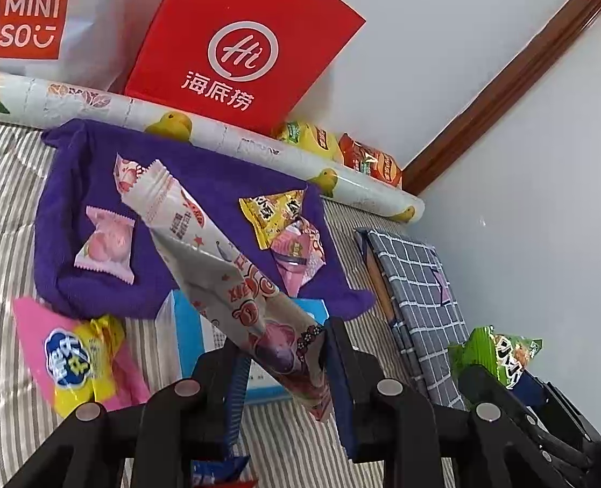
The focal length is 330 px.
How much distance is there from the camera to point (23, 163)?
25.1 cm

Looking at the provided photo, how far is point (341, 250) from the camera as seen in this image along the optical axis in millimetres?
516

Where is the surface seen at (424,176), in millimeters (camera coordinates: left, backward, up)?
(-323, -803, 175)

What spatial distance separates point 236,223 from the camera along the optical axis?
395 millimetres

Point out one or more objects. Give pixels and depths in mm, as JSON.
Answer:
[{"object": "blue box", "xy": [190, 336], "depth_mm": 221}, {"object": "long white-and-pink snack packet", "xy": [217, 266], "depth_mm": 87}, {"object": "yellow packet", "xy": [271, 212], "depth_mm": 403}, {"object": "pink peach sweet", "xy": [107, 244], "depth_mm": 247}, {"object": "pink packet", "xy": [298, 252], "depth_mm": 370}, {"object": "purple cloth", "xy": [77, 201], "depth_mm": 259}]

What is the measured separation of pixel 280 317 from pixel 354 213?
0.527 metres

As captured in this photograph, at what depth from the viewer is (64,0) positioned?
0.189 metres

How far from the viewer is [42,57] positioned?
0.738 feet

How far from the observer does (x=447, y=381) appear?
449 millimetres

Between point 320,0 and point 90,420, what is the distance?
1.360 ft

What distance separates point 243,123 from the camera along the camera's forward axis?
1.424ft

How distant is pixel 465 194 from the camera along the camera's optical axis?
2.406ft

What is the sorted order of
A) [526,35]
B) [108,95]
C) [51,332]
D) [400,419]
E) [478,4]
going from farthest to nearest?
[526,35] > [478,4] > [108,95] > [51,332] > [400,419]

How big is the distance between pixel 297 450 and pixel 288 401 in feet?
0.171

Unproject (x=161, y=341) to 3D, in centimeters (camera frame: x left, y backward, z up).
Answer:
(11.2, -24.3, -7.9)

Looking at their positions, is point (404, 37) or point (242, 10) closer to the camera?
point (242, 10)

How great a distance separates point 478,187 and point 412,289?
378 mm

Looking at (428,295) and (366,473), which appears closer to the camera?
(366,473)
